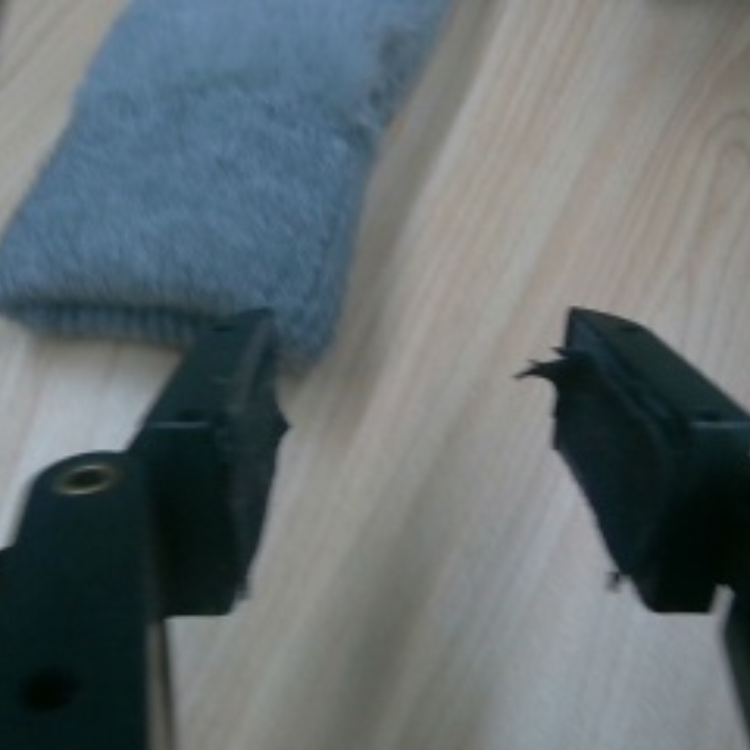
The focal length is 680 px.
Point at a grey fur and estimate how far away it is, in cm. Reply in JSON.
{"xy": [182, 226], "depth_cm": 15.8}
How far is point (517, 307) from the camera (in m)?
0.179
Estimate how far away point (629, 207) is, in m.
0.195
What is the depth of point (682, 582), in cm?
8.2
